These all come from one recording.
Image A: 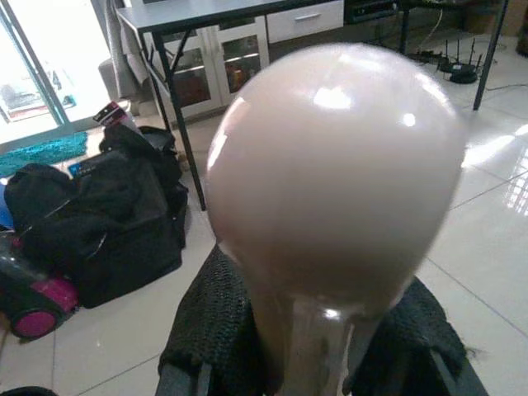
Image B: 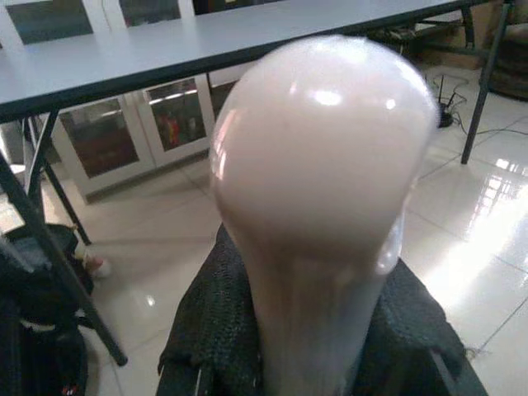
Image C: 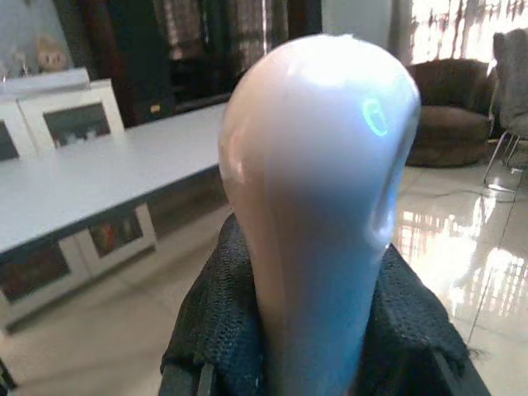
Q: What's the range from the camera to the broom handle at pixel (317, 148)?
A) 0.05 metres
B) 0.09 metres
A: A
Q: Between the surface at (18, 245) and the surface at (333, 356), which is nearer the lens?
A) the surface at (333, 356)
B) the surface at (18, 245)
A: A
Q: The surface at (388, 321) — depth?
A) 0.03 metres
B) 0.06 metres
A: B
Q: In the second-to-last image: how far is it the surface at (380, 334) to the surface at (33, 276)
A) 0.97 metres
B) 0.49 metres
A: A
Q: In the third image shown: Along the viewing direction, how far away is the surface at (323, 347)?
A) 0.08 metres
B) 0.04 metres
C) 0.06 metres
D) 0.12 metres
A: C
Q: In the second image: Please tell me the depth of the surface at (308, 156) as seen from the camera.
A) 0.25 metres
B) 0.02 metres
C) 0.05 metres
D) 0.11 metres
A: C
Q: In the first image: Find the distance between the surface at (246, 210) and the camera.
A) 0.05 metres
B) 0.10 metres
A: A
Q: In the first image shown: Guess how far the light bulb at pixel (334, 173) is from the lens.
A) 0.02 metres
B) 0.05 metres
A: B
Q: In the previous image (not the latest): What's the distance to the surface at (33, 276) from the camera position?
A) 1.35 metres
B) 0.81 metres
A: B
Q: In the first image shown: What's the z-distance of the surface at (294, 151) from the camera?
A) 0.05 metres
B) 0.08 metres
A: A
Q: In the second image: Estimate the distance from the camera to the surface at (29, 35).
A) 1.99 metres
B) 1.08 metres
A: B
